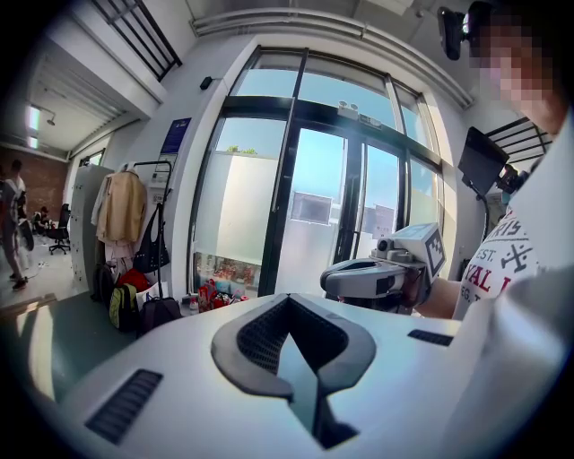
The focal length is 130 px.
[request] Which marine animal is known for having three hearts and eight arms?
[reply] The octopus.
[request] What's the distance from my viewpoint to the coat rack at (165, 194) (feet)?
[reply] 3.1 ft
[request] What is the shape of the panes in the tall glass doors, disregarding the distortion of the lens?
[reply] The panes are rectangular.
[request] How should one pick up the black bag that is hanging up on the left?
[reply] Lift it by its strap.
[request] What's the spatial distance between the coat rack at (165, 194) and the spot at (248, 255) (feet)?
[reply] 3.5 ft
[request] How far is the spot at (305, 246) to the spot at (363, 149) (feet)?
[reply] 4.8 ft
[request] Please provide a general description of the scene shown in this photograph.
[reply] The photograph is a wide-angle view of a bright indoor space with tall, dark-framed windows and glass doors. A pale surface with dark gripper jaws occupies the foreground, and a person in a white printed shirt is on the right beside a handheld device. Garments and bags are gathered on the left, and other people are visible in the room beyond.
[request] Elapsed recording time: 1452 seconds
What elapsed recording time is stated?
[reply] The stated elapsed recording time is 1452 seconds.
